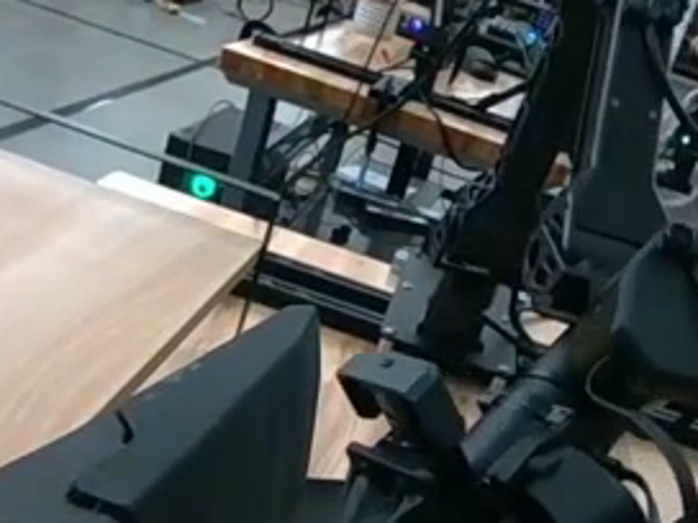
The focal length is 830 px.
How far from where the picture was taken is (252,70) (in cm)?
179.5

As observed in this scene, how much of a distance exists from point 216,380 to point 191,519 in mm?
16

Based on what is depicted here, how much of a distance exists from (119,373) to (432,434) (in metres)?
0.138

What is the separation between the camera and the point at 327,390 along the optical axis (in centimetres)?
68.1

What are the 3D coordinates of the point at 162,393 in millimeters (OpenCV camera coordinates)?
(-17, 13, 84)

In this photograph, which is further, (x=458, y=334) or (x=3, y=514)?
(x=458, y=334)

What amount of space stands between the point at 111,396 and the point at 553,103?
1.379ft

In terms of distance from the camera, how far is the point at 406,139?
1790mm

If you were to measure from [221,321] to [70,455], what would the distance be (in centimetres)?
66.7

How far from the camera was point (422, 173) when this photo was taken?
3.119 metres

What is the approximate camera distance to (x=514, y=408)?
0.392 meters

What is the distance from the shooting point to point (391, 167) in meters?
3.129

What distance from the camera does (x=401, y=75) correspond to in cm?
193.8

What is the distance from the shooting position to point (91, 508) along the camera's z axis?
0.064m

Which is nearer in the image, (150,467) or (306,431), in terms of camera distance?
(150,467)

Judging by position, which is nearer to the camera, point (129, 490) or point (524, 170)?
point (129, 490)

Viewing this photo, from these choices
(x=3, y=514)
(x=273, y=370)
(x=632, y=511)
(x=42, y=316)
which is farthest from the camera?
(x=42, y=316)

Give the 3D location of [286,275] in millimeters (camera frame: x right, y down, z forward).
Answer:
(-57, 12, 820)

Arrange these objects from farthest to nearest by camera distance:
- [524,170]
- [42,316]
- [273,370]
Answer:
1. [524,170]
2. [42,316]
3. [273,370]

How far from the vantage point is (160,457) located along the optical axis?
0.071 metres

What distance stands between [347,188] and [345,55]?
0.964 metres

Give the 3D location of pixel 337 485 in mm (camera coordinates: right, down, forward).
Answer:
(-5, 140, 537)

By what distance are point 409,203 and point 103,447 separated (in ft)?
9.693
